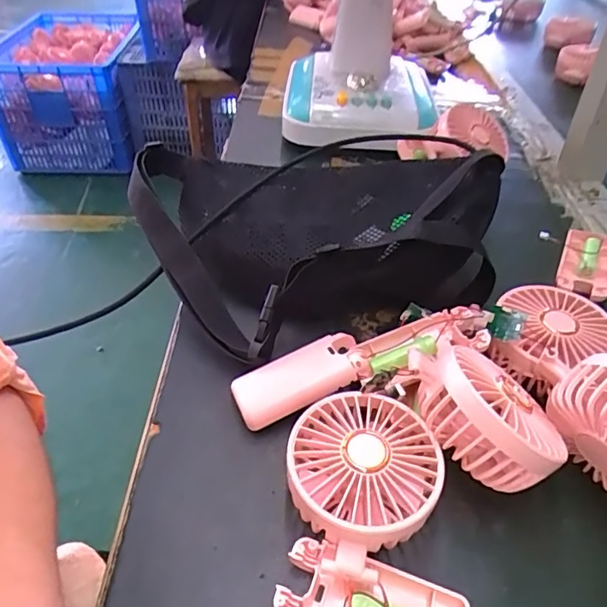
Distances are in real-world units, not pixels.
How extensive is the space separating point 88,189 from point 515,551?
189.9 centimetres

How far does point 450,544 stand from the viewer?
0.295 metres

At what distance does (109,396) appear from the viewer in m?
1.311

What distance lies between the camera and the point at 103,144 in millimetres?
1925

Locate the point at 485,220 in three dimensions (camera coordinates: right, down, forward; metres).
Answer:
(0.144, -0.066, 0.407)

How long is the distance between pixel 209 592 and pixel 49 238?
6.280ft

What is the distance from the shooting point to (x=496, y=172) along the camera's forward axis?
1.241 ft

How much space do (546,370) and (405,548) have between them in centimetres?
14.0

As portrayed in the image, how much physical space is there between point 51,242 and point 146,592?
74.42 inches

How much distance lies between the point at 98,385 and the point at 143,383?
4.65 inches

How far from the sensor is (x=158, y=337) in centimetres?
131.3

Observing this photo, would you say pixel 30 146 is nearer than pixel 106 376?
No

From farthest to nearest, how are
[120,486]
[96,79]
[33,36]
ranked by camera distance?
[33,36] > [96,79] > [120,486]

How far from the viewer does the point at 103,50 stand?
201.7cm

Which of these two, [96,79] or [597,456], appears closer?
[597,456]

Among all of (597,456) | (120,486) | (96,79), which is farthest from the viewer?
(96,79)

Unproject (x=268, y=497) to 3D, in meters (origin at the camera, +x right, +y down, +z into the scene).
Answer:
(-0.021, 0.120, 0.316)

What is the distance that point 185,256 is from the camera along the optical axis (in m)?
0.419

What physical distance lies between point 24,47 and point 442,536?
94.71 inches

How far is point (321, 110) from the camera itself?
2.071ft

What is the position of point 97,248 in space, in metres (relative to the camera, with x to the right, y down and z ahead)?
(-0.743, -0.198, 1.843)

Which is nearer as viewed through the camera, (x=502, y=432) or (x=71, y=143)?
(x=502, y=432)

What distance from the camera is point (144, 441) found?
344mm
